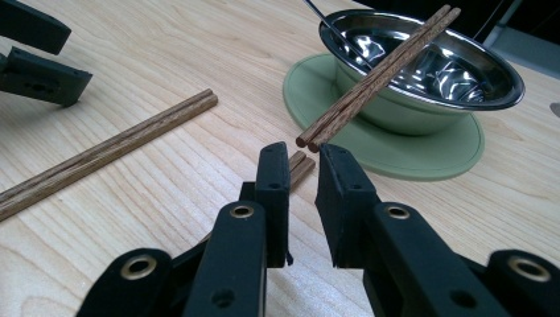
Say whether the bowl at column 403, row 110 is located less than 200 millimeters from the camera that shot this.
Yes.
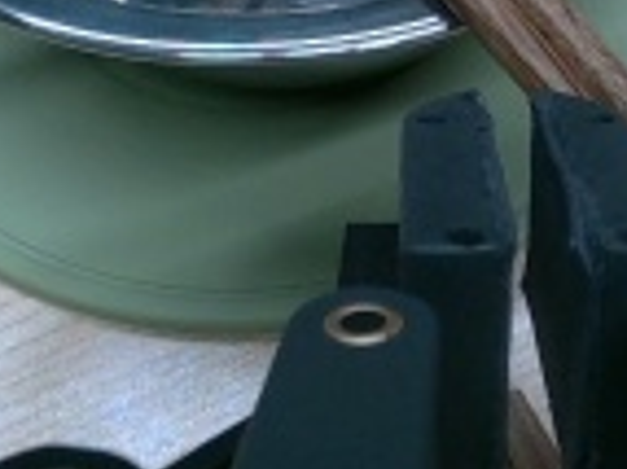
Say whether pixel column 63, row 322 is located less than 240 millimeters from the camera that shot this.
Yes.
